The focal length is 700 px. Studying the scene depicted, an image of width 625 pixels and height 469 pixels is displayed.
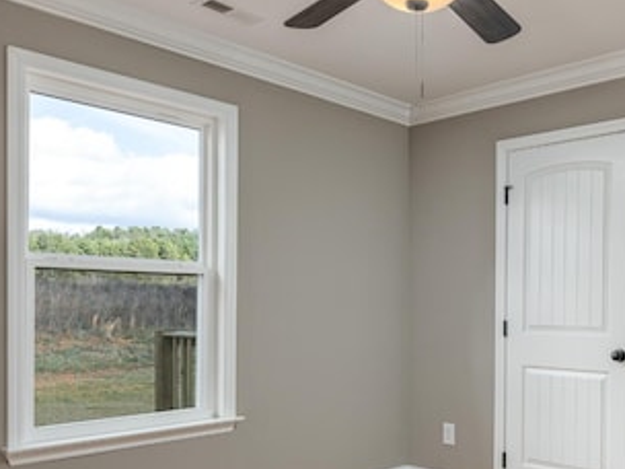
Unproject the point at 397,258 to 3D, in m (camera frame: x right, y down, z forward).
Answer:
(0.55, 0.15, 4.46)

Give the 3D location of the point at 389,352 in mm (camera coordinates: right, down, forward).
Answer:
(492, 752, 4362)

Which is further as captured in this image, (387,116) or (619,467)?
(387,116)

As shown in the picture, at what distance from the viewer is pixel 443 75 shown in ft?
12.8

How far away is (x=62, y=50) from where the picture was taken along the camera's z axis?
3.23 metres

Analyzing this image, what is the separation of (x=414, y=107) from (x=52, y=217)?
2.29 metres

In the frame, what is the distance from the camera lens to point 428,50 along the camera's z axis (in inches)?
140

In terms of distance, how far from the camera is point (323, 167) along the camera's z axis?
4.12 m

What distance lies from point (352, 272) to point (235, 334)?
888mm

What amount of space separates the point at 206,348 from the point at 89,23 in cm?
157

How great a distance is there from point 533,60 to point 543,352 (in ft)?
5.15

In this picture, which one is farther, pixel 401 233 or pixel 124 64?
pixel 401 233

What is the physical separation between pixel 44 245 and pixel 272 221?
1.14 metres

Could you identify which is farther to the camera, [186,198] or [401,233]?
[401,233]

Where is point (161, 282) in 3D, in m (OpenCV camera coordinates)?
(-0.71, 0.25, 3.54)

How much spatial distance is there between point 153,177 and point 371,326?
61.1 inches

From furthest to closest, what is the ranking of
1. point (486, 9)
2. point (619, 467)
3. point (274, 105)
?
point (274, 105), point (619, 467), point (486, 9)

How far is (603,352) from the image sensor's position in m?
3.42

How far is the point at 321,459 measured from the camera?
395 centimetres

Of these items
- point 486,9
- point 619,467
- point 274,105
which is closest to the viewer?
point 486,9

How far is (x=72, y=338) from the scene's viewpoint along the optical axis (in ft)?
10.6

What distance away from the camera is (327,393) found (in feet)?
13.2

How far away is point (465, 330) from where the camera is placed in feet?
13.6
